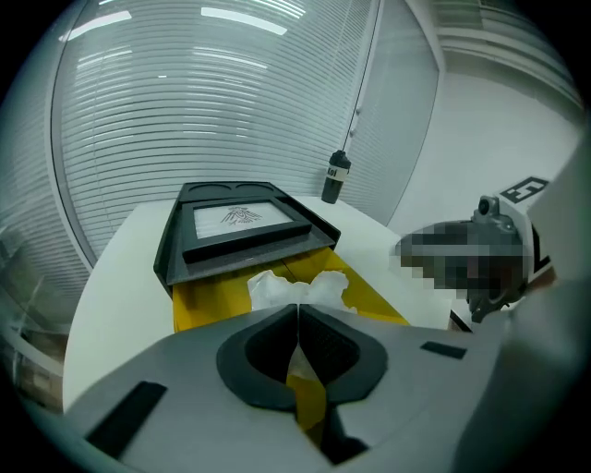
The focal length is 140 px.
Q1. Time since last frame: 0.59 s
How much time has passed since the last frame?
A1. 0.59 s have passed since the last frame.

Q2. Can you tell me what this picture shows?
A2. A fisheye view past a grey gripper shows a white table with a dark framed object, something yellow, a crumpled white item and a bottle, with window blinds behind and another device partly pixelated at the right.

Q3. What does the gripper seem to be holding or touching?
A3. Possibly the crumpled white material

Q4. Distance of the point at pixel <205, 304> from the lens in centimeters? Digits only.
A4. 12.7

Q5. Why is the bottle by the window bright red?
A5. The bottle by the window is actually black with a pale label, not bright red.

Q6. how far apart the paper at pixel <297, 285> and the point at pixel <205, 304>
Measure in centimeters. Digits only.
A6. 10.4

